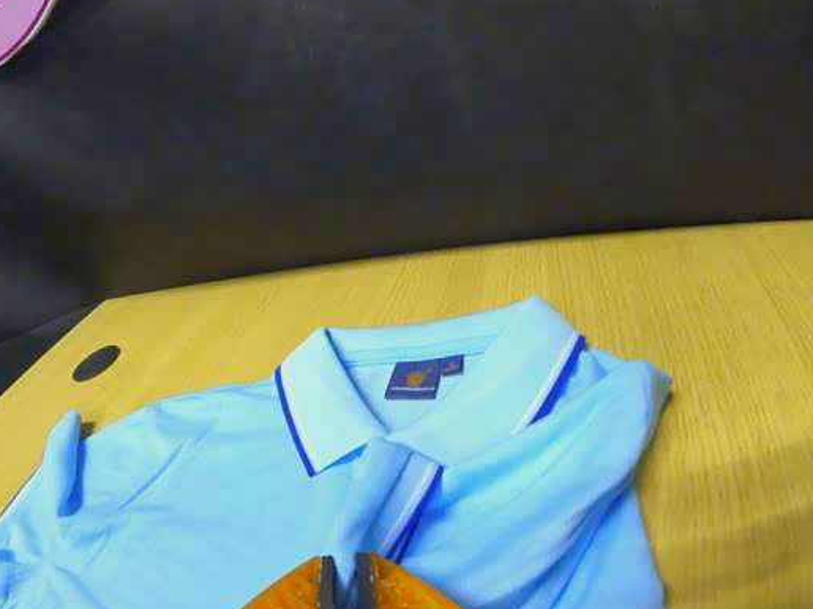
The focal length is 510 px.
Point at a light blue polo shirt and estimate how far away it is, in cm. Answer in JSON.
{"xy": [453, 469], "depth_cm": 19.3}
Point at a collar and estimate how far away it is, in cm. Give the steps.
Pixel: (517, 343)
Edges: (284, 411), (564, 371)
Span in pixels = sqrt((564 - 284)^2 + (411 - 371)^2) = 283 px
Actual span ≈ 14.9 cm
Depth = focal length * actual span / span in pixels = 510 * 14.9 / 283 = 26.9 cm
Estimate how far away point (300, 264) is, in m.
0.43
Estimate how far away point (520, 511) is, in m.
0.17
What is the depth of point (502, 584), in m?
0.14
